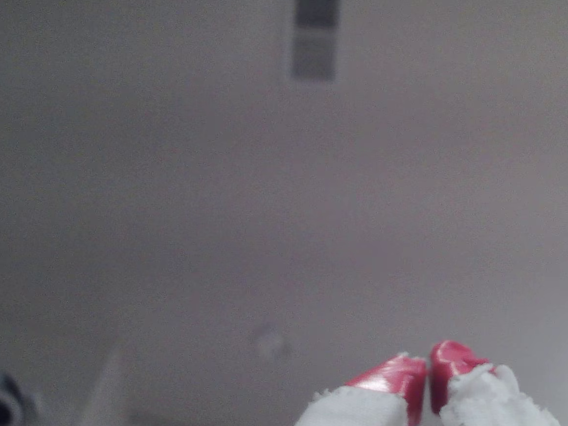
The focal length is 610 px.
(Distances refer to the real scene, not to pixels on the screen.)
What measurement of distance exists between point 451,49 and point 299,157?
291mm

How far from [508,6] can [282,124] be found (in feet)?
1.273

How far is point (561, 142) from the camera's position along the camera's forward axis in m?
0.853

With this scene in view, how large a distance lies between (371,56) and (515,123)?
0.240 meters

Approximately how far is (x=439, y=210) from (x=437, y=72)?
23.1 centimetres

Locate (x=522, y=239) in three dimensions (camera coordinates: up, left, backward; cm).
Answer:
(-4.3, -39.1, -94.2)

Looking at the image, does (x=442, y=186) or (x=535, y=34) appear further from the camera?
(x=442, y=186)

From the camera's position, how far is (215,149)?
0.970 metres

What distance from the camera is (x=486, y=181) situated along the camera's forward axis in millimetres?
910

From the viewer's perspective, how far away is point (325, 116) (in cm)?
91.1

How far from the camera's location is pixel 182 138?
38.29 inches

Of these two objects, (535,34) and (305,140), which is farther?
(305,140)

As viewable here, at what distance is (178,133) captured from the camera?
38.19 inches

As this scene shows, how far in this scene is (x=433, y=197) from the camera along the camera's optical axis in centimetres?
94.1

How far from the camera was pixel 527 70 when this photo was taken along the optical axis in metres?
0.814

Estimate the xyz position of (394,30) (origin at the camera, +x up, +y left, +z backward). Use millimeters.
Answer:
(266, -151, -827)

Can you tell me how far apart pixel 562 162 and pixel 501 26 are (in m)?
0.243

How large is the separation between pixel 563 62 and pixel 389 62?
26.3cm

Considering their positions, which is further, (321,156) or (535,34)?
(321,156)

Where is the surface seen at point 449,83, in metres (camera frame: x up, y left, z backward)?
(0.194, -0.239, -0.849)

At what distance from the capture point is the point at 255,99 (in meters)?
0.918
